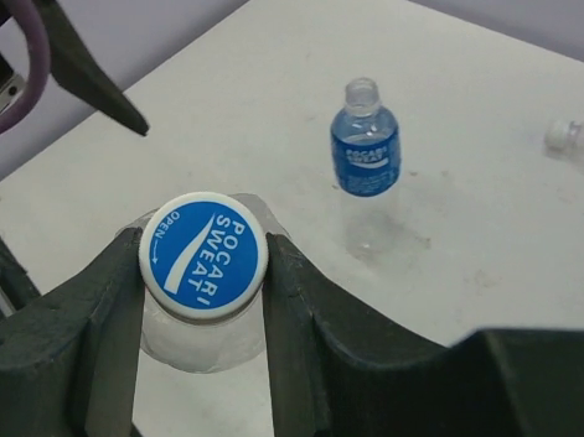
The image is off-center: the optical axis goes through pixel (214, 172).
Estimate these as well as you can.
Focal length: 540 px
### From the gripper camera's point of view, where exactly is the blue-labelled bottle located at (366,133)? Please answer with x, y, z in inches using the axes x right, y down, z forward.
(5.3, -1.4, 18.7)

